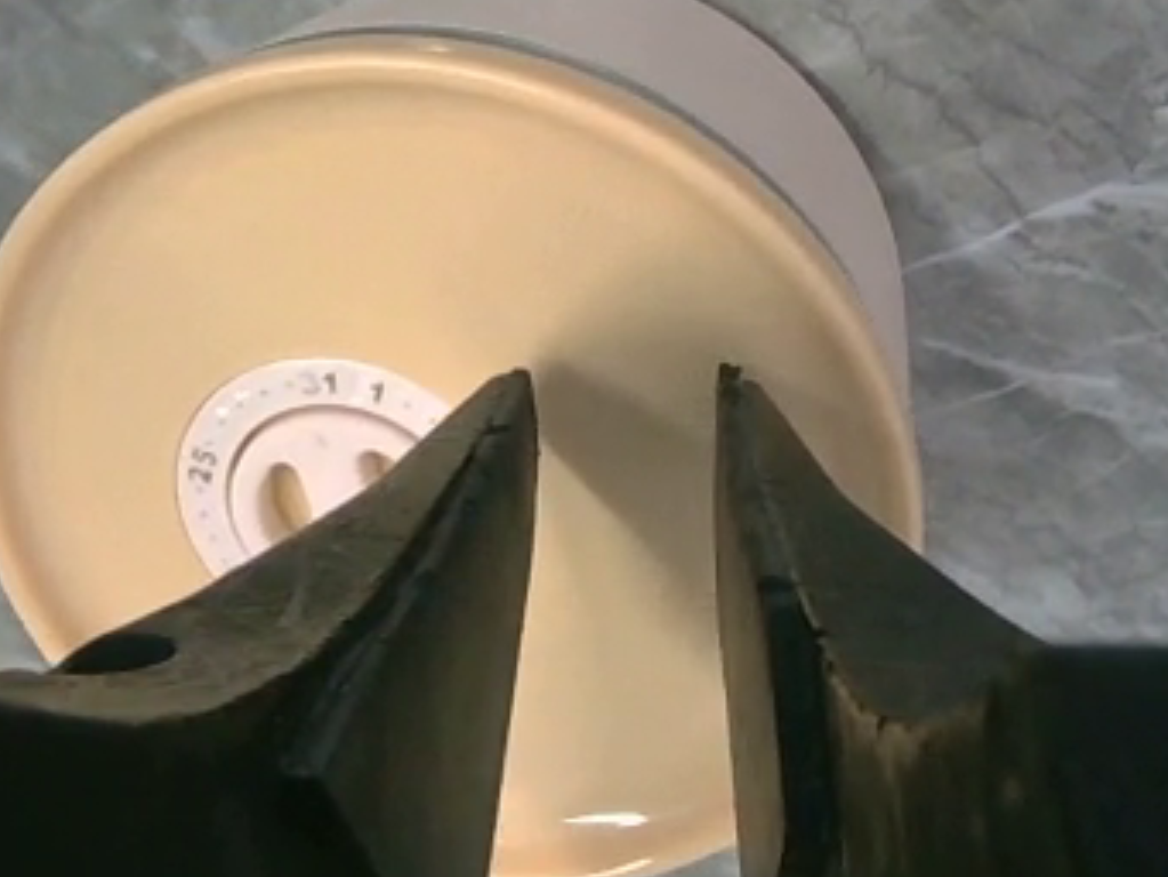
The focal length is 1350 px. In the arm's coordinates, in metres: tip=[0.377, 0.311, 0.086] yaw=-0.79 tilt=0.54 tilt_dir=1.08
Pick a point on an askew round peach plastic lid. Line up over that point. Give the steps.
Askew round peach plastic lid: at (546, 166)
Spot straight below the gripper: (621, 401)
Gap right in the picture ~ -0.007 m
Gap up in the picture ~ 0.028 m
Picture right, in the arm's axes = (cos(yaw), sin(yaw)) = (cos(-0.79), sin(-0.79)) = (0.704, -0.710)
Picture up, in the arm's axes = (-sin(yaw), cos(yaw)) = (0.710, 0.704)
Move = gap right * picture right + gap up * picture up = -0.007 * (0.704, -0.710) + 0.028 * (0.710, 0.704) = (0.015, 0.025) m
Target = tip + move = (0.377, 0.311) + (0.015, 0.025) = (0.392, 0.336) m
Distance to move = sqrt(0.015**2 + 0.025**2) = 0.029 m
Lined up before moving (within 0.02 m)? 0.029 >= 0.02, so no
